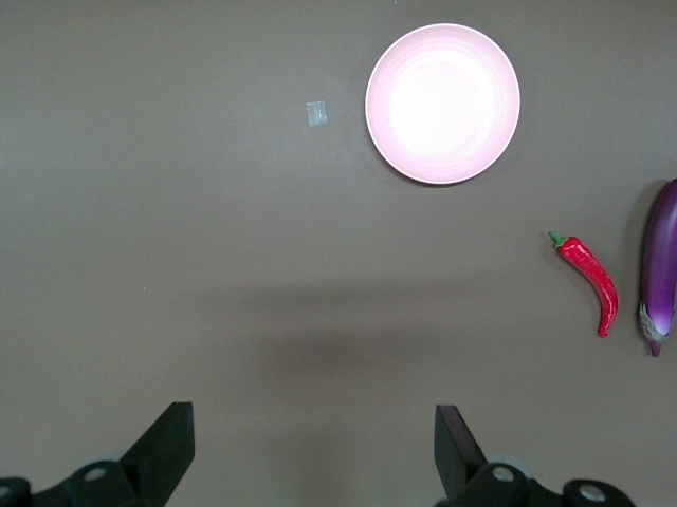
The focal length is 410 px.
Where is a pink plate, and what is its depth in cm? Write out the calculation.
Pixel: (442, 90)
Endpoints: (442, 24), (442, 183)
Span in pixels = 183 - 24 = 159 px
True span: about 19.8 cm
Distance = focal length * true span / span in pixels = 410 * 19.8 / 159 = 51.1 cm
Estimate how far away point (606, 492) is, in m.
0.093
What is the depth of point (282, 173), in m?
0.558
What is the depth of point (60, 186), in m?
0.564
